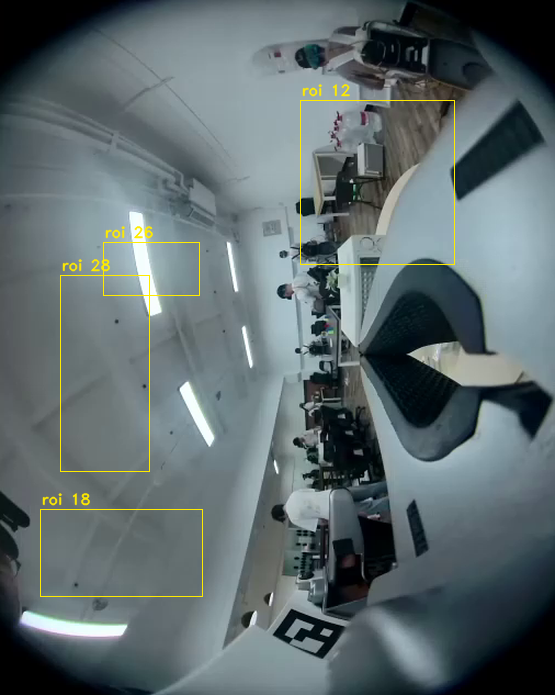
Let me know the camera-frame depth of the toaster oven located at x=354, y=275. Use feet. 1.8 ft
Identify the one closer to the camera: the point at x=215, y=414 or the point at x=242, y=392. the point at x=215, y=414
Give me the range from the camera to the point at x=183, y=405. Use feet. 9.2 ft
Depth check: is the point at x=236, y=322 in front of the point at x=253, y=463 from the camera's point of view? no
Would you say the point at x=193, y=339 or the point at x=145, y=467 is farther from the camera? the point at x=193, y=339
